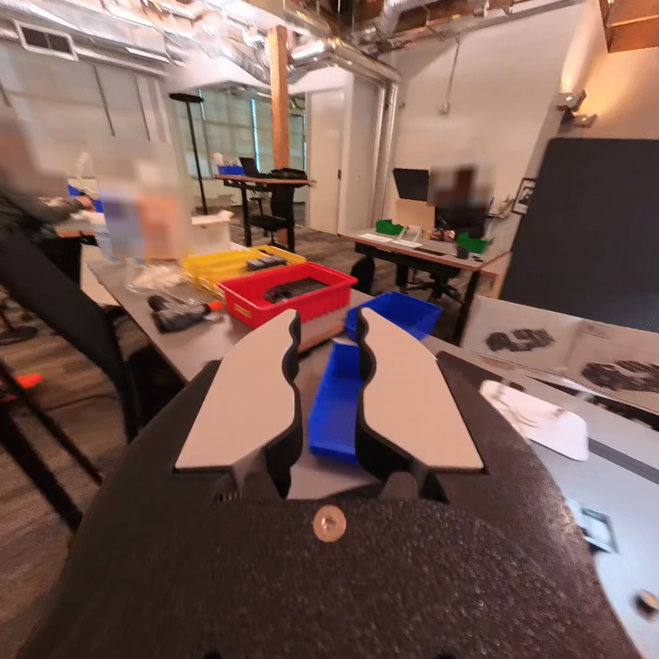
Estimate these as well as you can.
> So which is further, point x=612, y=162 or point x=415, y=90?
point x=415, y=90
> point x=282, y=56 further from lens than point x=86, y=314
yes
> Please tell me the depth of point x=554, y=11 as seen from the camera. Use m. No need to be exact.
3.2 m
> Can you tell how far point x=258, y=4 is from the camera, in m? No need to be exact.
2.9 m
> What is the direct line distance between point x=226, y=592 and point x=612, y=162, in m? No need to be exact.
0.8 m
